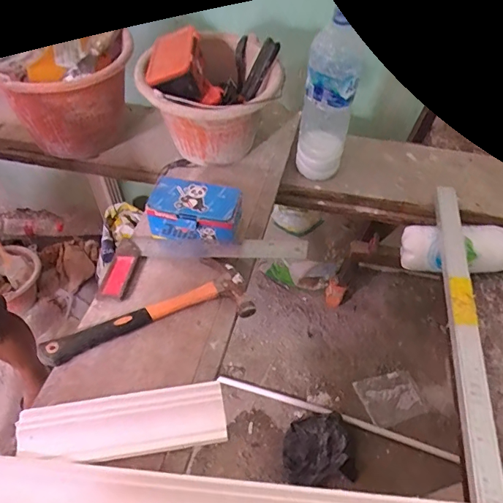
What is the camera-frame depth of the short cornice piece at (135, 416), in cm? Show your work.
Edges: (17, 443), (224, 410)
True size parallel to the image plane ≈ 25.0 cm
Apparent size = √((224 - 17)² + (443 - 410)²) = 210 px
Focal length ≈ 440 px
Distance from the camera = focal length × true size / apparent size = 440 × 25.0 / 210 = 52.4 cm
